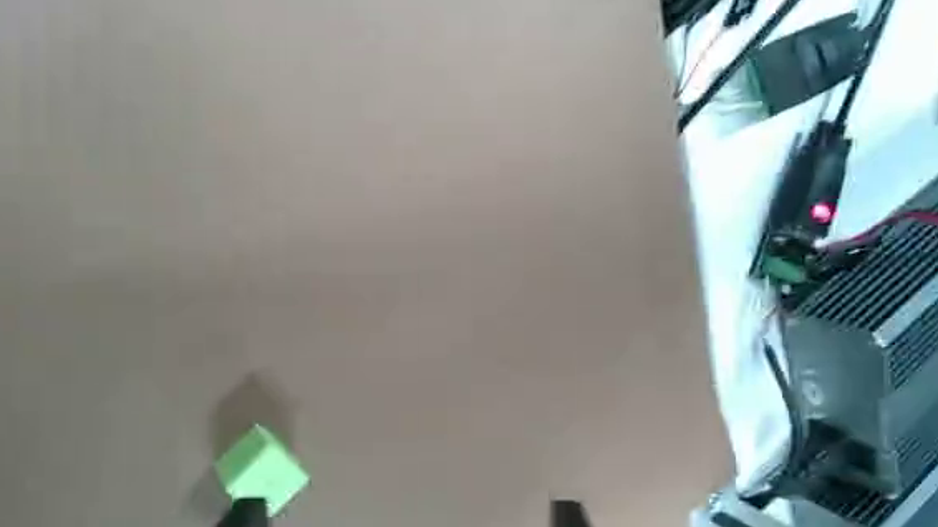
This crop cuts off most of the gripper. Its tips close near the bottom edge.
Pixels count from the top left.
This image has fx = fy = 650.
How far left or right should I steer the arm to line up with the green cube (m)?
left by 0.049 metres
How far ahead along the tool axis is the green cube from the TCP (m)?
0.039 metres
